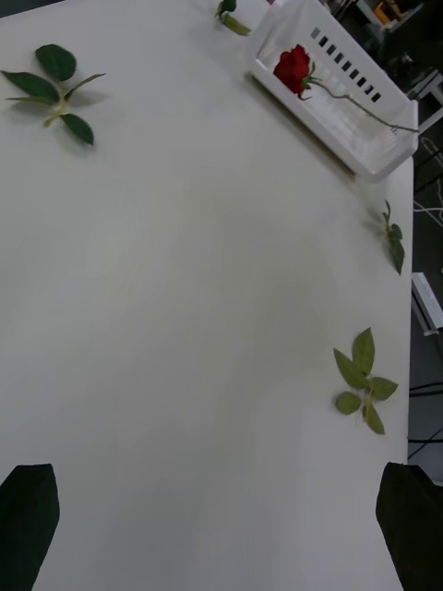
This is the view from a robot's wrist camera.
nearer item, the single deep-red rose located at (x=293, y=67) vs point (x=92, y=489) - point (x=92, y=489)
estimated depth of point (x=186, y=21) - 0.65 m
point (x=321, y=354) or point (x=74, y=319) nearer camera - point (x=74, y=319)
